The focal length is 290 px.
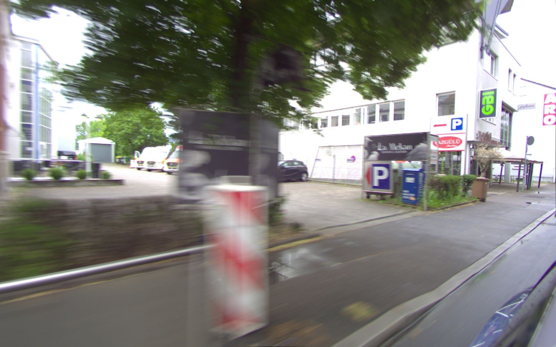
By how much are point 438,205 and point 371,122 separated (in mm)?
18706

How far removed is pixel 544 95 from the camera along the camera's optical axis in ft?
111

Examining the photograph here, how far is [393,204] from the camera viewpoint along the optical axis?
10.3 metres

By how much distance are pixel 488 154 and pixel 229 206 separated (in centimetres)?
1935

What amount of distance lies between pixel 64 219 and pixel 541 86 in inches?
1855

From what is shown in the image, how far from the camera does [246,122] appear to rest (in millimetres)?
4663

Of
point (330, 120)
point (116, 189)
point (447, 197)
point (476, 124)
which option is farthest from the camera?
point (330, 120)

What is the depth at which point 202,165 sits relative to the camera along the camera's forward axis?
4.61 meters

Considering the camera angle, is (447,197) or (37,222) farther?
(447,197)

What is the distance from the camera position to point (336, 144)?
2653 cm

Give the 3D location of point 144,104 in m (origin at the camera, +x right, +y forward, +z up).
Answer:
(-2.64, 5.86, 1.28)

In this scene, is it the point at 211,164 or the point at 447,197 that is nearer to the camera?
the point at 211,164

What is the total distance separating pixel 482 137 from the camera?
1881 centimetres

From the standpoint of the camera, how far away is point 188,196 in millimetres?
4621

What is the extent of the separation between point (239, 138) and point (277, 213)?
3.35 m

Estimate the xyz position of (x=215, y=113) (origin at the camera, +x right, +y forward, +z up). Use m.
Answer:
(-0.94, 4.57, 0.87)

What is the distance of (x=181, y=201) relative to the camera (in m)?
4.57

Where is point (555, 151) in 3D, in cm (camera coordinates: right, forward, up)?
(3246, 3318, 201)

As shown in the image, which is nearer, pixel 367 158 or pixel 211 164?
pixel 211 164

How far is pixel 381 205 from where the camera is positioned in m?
10.1

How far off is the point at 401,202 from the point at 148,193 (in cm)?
910

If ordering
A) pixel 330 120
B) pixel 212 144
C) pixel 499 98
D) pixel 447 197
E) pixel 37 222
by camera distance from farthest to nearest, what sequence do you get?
pixel 330 120 > pixel 499 98 > pixel 447 197 > pixel 212 144 > pixel 37 222

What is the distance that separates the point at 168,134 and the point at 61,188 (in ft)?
32.8
